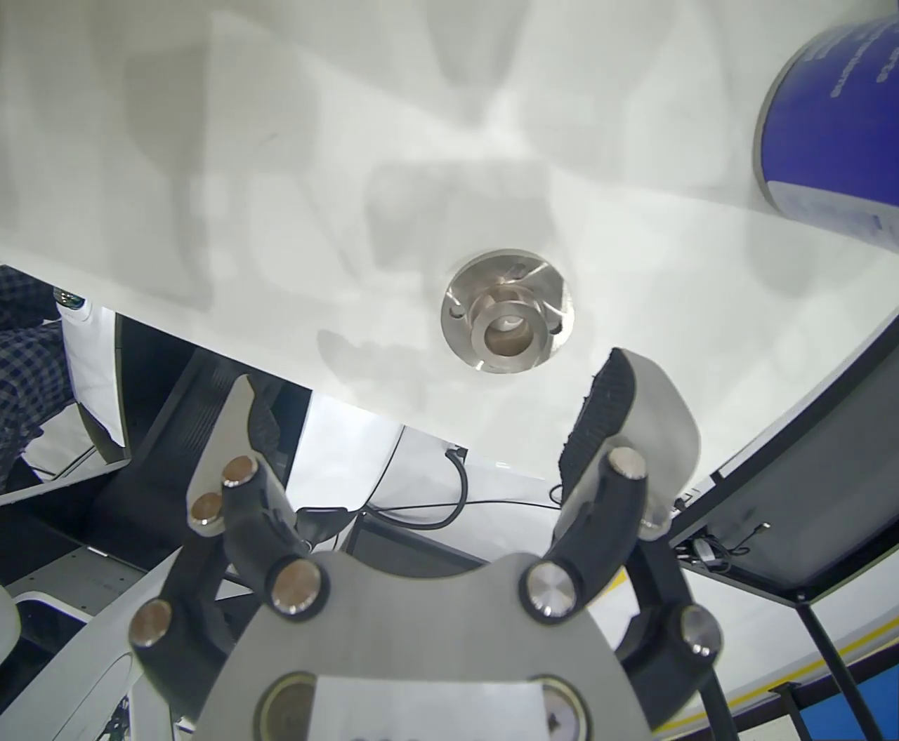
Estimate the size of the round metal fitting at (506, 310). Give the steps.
Real size ≈ 5.6 cm
Opposite edges: (441, 326), (571, 296)
Apparent size = √((571 − 441)² + (326 − 296)²) = 133 px
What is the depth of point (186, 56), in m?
0.11
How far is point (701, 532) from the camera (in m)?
0.47
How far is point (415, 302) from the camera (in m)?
0.15
